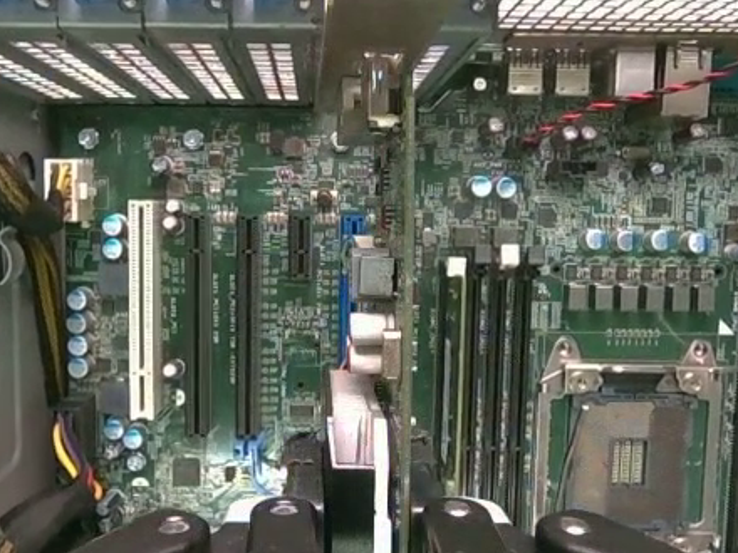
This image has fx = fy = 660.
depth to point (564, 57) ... 0.251 meters.
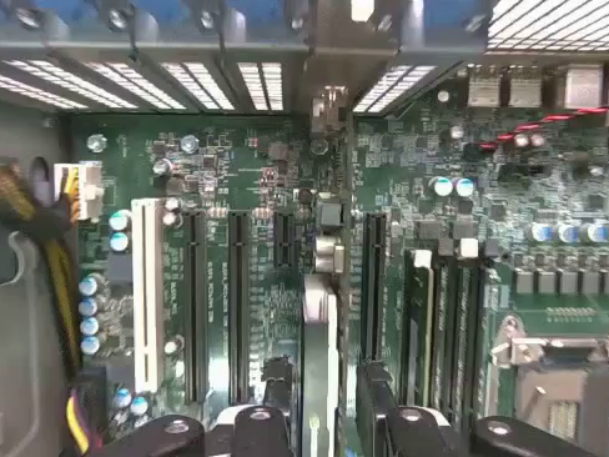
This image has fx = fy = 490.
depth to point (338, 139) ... 0.224 meters.
